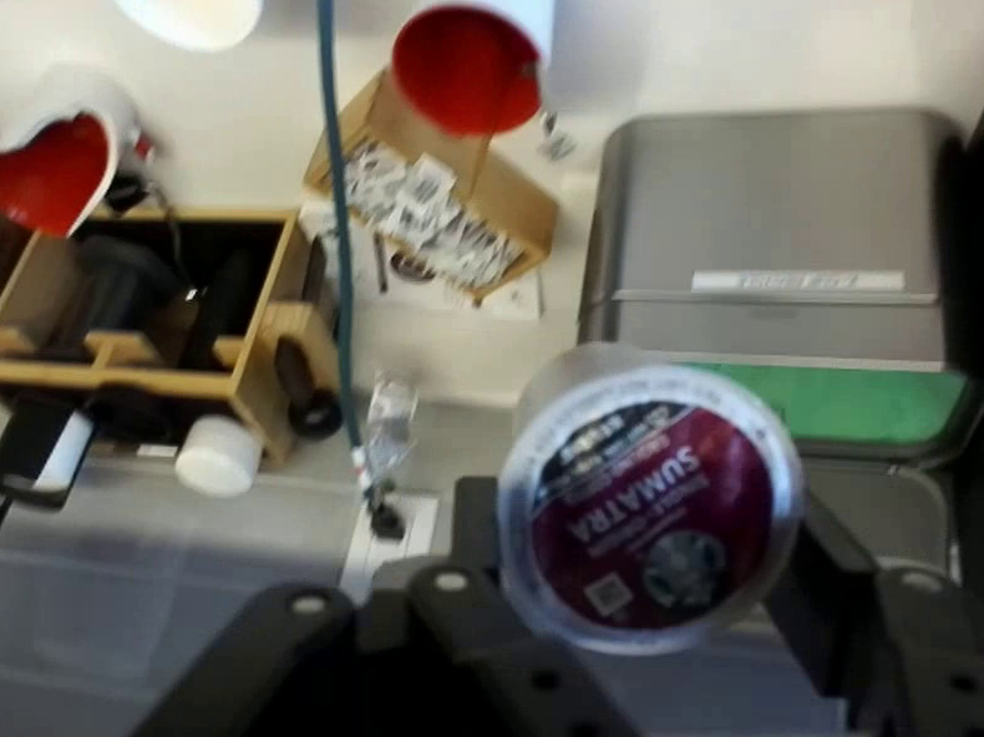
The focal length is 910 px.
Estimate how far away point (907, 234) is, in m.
0.555
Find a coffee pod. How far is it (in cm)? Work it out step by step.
Location: (652, 519)
Opposite edges: (604, 653), (689, 369)
Apparent span = √((689 − 604)² + (653 − 369)²) = 296 px
Actual span ≈ 4.7 cm
Distance from the camera = focal length × actual span ÷ apparent span = 910 × 4.7 ÷ 296 = 14.4 cm
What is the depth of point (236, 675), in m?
0.104
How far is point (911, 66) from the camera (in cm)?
58.3
